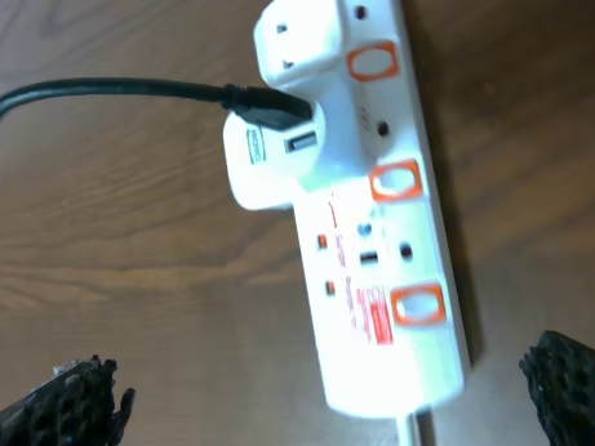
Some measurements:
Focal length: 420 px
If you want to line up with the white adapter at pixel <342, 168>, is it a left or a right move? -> Right
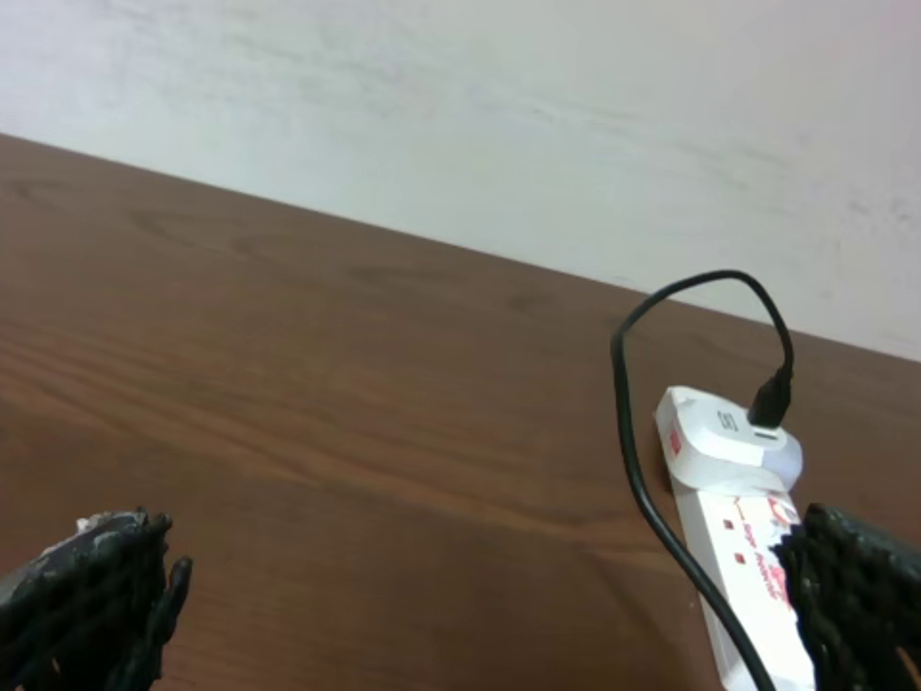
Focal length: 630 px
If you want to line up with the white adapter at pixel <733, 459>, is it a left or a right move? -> Right
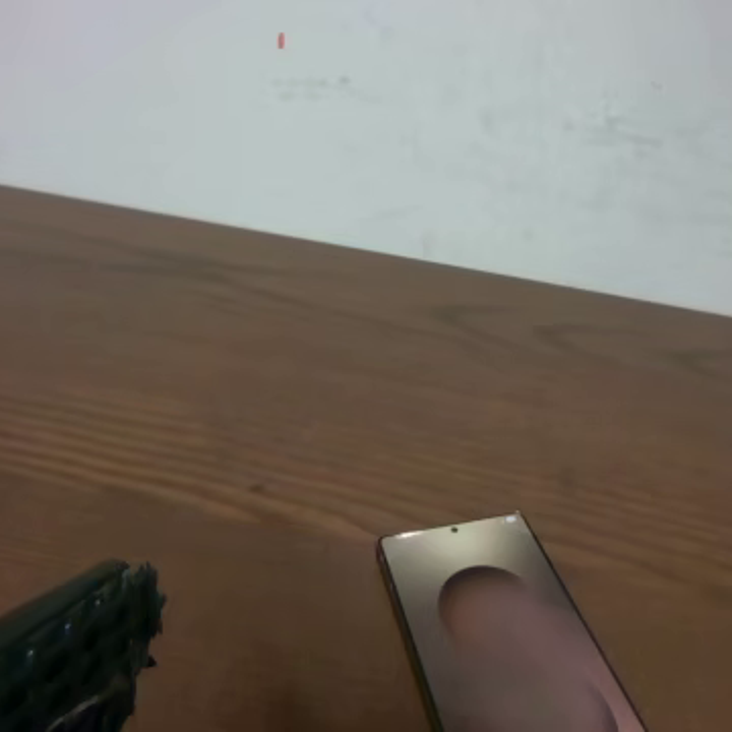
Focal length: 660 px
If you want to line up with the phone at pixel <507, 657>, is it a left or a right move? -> Right
